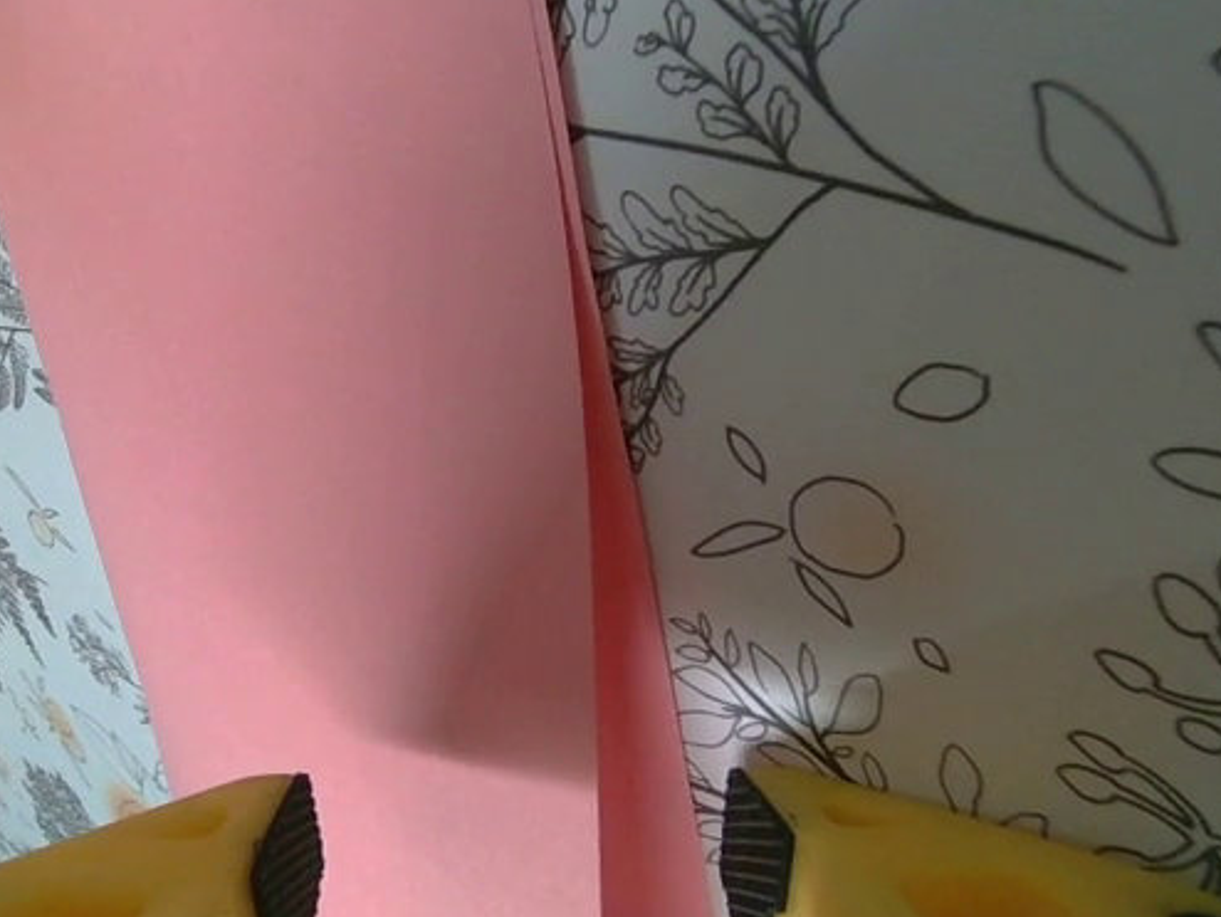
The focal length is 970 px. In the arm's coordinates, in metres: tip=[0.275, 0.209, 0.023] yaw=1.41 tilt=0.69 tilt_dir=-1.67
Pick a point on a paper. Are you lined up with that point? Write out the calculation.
Paper: pixel (283, 352)
Where the gripper would land if lowered straight down: (602, 736)
Offset right in the image ~ -0.045 m
Offset up in the image ~ 0.033 m
Image right, in the arm's axes = (cos(yaw), sin(yaw)) = (cos(1.41), sin(1.41)) = (0.160, 0.987)
Image up, in the arm's axes = (-sin(yaw), cos(yaw)) = (-0.987, 0.160)
Move = offset right * image right + offset up * image up = -0.045 * (0.160, 0.987) + 0.033 * (-0.987, 0.160) = (-0.040, -0.039) m
Target = tip + move = (0.275, 0.209) + (-0.040, -0.039) = (0.235, 0.170) m
Distance to move = sqrt((-0.040)**2 + (-0.039)**2) = 0.056 m
Lined up (within 0.02 m)? 0.056 >= 0.02, so no
